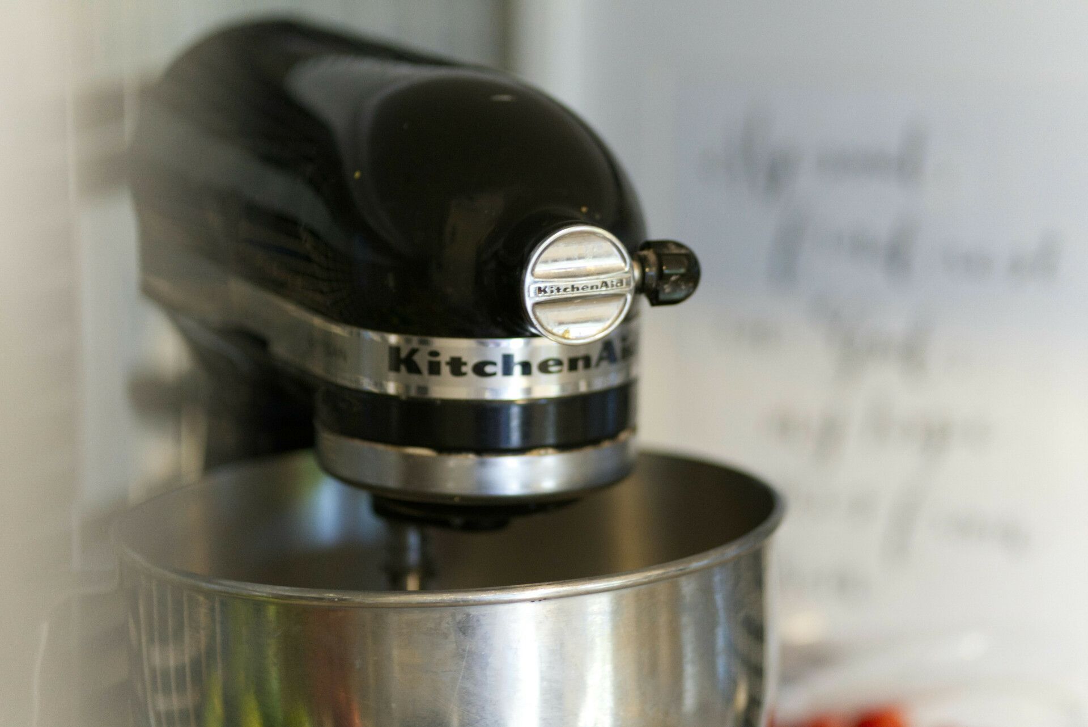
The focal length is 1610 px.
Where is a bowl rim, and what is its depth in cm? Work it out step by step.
Location: (442, 596)
Endpoints: (126, 564), (774, 531)
Span in the image = √((774 - 126)² + (564 - 531)²) = 649 px
Real span ≈ 21.5 cm
Depth = focal length · real span / span in the image = 1610 · 21.5 / 649 = 53.3 cm
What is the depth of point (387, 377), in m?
0.574
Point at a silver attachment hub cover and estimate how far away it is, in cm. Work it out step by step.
Location: (579, 284)
Endpoints: (555, 339), (602, 229)
Span in the image = √((602 - 555)² + (339 - 229)²) = 120 px
Real span ≈ 4.0 cm
Depth = focal length · real span / span in the image = 1610 · 4.0 / 120 = 53.7 cm
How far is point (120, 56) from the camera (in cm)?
78.3
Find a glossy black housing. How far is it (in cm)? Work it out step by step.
Location: (366, 178)
Endpoints: (135, 135), (640, 227)
Span in the image = √((640 - 135)² + (227 - 135)²) = 513 px
Real span ≈ 19.2 cm
Depth = focal length · real span / span in the image = 1610 · 19.2 / 513 = 60.3 cm
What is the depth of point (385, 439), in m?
0.583
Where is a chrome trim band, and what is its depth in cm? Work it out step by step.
Location: (418, 354)
Endpoints: (144, 284), (631, 380)
Span in the image = √((631 - 144)² + (380 - 284)²) = 496 px
Real span ≈ 17.8 cm
Depth = focal length · real span / span in the image = 1610 · 17.8 / 496 = 57.8 cm
